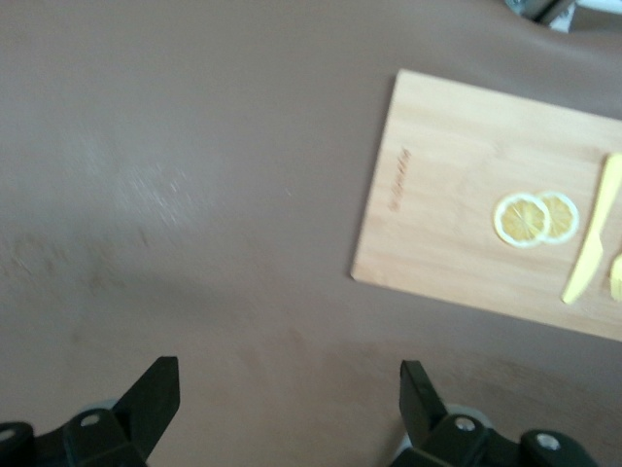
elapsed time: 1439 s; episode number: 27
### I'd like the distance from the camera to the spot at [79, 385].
about 43.2 centimetres

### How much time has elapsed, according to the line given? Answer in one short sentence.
The elapsed time is 1439 seconds.

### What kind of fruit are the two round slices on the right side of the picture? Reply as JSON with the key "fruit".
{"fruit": "lemon"}

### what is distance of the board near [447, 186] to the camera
about 41.8 centimetres

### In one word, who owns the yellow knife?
Unknown

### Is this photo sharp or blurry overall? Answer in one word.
Blurry

